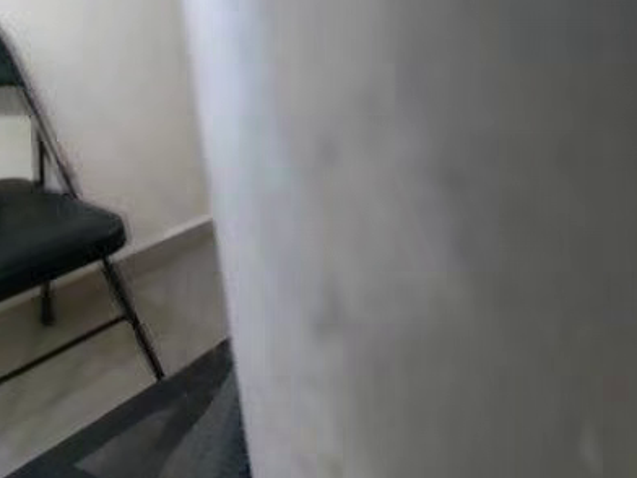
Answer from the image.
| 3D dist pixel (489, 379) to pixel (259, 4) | 1.3 inches. |
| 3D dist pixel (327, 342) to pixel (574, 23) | 1.2 inches. |
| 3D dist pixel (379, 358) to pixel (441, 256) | 0.4 inches. |
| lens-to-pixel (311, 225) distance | 2.0 inches. |
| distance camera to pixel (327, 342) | 2.1 inches. |
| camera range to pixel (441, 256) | 1.9 inches. |
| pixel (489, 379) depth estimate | 1.9 inches. |
